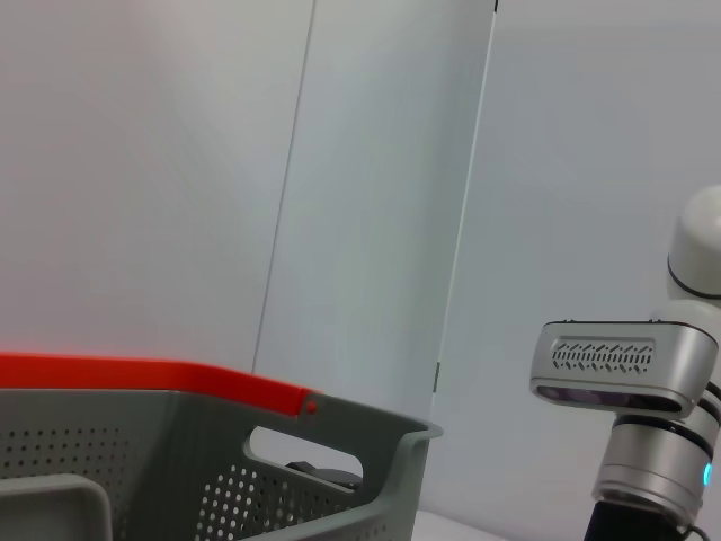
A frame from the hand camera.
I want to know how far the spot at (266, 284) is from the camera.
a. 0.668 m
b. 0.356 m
a. 0.668 m
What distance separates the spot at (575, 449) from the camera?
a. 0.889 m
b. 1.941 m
a. 0.889 m
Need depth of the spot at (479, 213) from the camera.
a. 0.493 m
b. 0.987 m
b. 0.987 m
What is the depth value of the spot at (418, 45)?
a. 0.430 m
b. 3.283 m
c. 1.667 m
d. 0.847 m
d. 0.847 m
